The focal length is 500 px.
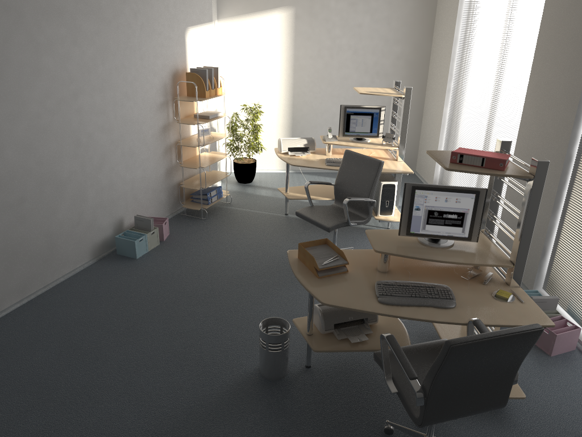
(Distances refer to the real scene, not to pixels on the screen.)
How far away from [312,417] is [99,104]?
3322 millimetres

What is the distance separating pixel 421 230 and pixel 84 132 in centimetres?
308

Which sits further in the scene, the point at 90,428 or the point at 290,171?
the point at 290,171

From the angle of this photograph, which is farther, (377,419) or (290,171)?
(290,171)

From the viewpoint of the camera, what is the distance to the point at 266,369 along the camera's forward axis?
3411 mm

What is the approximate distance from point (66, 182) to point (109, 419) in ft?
7.31

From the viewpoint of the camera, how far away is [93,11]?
4.37 m

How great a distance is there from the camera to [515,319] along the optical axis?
2.88 m

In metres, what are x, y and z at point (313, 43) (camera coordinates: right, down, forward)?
(0.31, -2.43, 7.01)

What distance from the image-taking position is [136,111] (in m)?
5.11

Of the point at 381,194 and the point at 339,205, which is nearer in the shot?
the point at 339,205

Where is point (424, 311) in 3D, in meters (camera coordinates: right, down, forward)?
(0.78, 0.54, 2.93)

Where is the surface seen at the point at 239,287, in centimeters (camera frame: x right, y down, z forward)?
(-46, 62, 454)

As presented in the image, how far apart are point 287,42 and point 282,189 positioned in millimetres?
2235

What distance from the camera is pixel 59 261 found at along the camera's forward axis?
14.8 feet

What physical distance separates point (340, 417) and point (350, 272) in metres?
0.90

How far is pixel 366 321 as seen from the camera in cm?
354

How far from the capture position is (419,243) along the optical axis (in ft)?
11.2

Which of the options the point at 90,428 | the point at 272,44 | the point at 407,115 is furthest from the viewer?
the point at 272,44

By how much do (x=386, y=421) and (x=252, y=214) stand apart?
11.5ft

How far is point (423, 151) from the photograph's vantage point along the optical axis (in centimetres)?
747

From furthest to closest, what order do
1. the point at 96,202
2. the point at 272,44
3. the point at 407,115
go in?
the point at 272,44 → the point at 407,115 → the point at 96,202

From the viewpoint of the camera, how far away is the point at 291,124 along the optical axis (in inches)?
293
